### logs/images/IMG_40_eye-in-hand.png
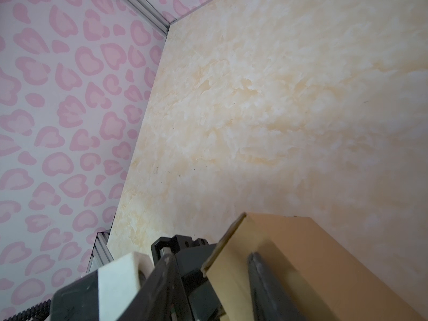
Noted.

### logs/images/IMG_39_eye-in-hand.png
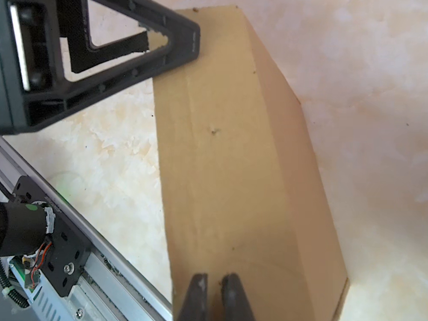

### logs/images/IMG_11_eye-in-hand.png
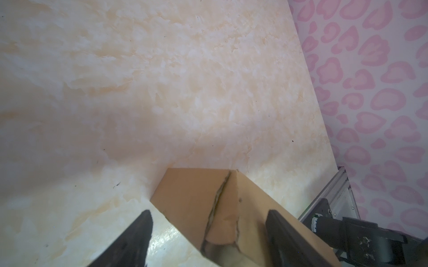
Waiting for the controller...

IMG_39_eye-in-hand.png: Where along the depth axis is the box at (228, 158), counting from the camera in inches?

4.8

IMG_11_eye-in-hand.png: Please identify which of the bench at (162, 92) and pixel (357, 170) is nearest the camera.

bench at (162, 92)

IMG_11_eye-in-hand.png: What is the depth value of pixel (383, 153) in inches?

19.9

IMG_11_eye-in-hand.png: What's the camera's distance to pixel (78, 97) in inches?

7.5

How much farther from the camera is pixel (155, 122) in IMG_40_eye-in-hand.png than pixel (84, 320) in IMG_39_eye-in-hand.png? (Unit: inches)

6.4

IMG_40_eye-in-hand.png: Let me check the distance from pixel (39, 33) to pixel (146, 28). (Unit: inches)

11.6

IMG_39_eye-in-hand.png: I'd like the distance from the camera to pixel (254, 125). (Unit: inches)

4.9

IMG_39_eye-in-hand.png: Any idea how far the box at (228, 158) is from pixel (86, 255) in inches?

12.7

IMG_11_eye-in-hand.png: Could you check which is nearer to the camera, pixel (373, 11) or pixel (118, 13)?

pixel (118, 13)

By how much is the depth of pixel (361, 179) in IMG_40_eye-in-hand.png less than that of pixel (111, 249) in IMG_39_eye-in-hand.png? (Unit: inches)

6.8

